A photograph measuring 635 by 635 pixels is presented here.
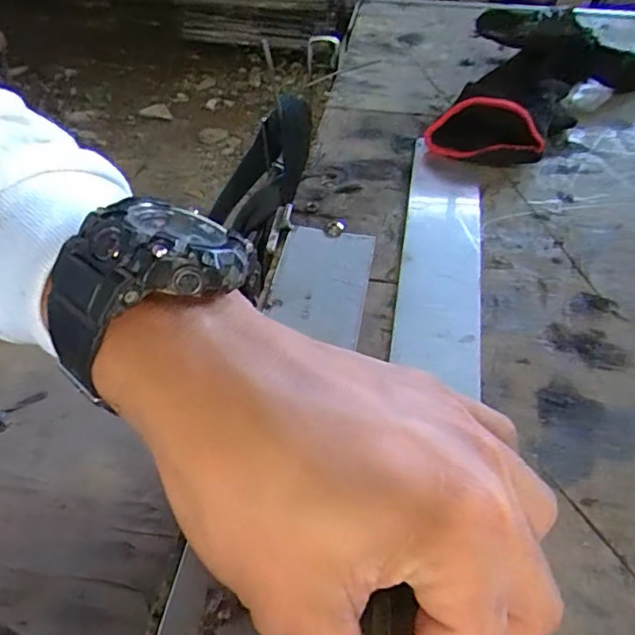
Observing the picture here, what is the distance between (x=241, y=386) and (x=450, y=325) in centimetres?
15.1

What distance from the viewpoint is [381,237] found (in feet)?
1.020

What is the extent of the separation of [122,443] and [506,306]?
927 mm

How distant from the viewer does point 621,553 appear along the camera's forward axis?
0.199m

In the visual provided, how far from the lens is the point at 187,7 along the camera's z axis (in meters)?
2.401

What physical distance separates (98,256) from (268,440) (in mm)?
65

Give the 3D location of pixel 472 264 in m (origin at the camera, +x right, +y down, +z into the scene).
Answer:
(0.081, -0.028, 0.294)

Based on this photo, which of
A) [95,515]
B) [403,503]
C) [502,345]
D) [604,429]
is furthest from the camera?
[95,515]

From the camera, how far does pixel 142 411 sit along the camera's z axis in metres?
0.138

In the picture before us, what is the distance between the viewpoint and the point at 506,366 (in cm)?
25.4

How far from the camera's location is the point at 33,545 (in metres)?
0.923

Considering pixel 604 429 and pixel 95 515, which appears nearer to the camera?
pixel 604 429

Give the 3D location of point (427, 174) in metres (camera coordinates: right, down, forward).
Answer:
(0.069, -0.089, 0.352)

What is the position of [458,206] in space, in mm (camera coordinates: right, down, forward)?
(81, -65, 327)

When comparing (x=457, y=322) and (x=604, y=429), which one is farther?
(x=457, y=322)

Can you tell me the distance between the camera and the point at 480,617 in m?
0.126

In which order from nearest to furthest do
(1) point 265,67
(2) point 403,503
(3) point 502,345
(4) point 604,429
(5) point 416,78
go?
(2) point 403,503
(4) point 604,429
(3) point 502,345
(5) point 416,78
(1) point 265,67

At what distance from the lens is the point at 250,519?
0.130 metres

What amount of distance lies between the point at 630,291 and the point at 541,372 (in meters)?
0.078

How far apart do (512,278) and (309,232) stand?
0.110 m

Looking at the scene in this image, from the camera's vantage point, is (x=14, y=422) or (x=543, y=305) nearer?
(x=543, y=305)

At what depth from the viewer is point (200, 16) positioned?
2.396 meters

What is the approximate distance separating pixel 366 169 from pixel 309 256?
0.304 ft
